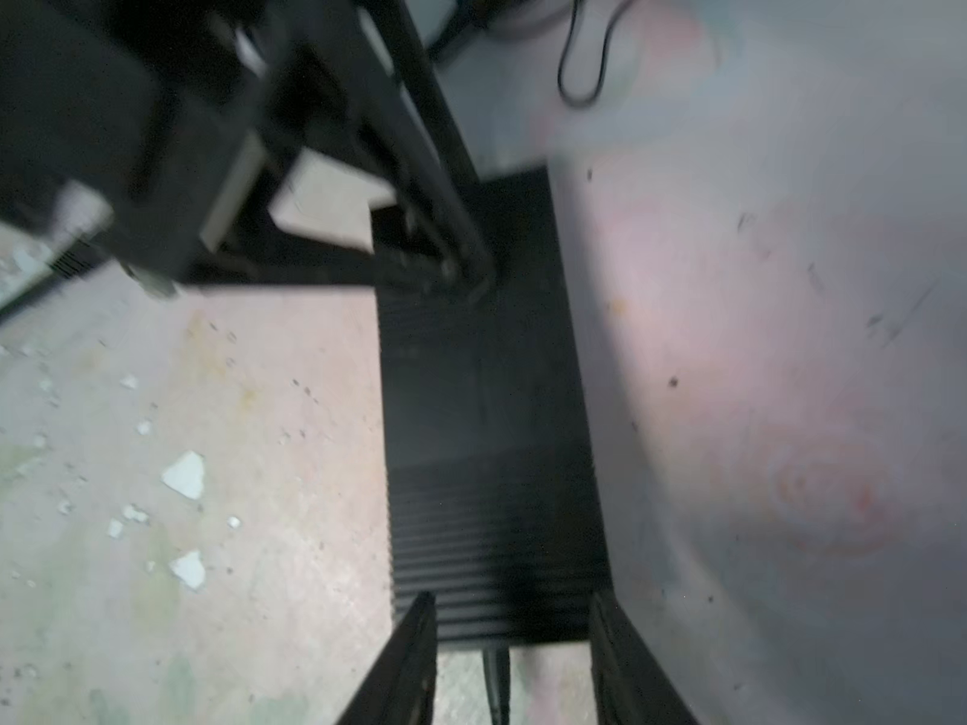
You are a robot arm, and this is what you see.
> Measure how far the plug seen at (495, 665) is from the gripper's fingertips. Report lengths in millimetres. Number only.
34
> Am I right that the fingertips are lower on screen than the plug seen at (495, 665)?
no
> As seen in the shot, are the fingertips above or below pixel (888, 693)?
above
